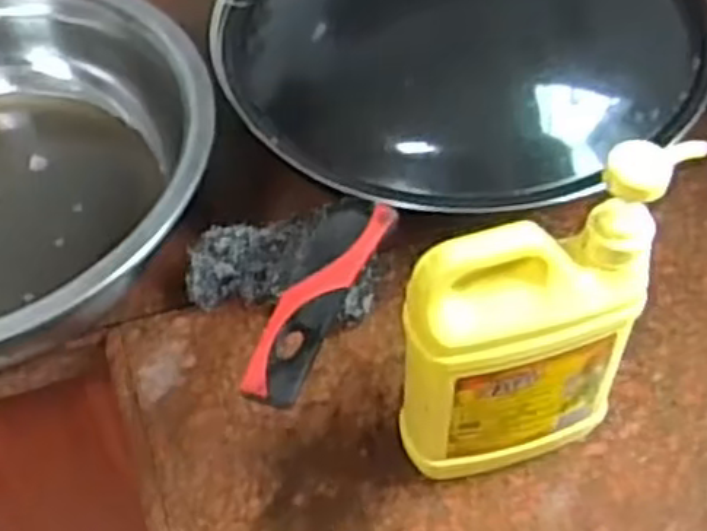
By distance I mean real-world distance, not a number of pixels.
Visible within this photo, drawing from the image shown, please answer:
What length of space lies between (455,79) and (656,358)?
274mm

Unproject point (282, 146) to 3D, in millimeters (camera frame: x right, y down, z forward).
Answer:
(-49, -80, 668)

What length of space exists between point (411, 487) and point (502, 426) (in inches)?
3.60

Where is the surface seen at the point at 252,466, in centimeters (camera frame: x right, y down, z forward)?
(-6.5, 13.0, 62.5)

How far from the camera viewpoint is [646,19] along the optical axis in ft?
2.351

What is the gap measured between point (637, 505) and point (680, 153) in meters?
0.243

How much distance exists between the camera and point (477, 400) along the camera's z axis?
53.3 cm

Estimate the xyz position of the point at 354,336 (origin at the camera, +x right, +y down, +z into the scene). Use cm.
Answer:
(0.0, 5.0, 68.6)

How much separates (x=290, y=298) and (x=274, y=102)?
0.710 ft

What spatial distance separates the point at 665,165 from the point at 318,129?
29.7cm

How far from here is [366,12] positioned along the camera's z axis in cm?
82.4

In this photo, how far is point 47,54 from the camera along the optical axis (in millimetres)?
701

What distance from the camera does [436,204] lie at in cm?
64.1

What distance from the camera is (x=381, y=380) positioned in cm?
66.6

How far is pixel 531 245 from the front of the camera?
0.483 metres

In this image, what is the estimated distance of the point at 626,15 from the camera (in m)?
0.729

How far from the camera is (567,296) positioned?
497 millimetres

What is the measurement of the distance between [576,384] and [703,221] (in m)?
0.259
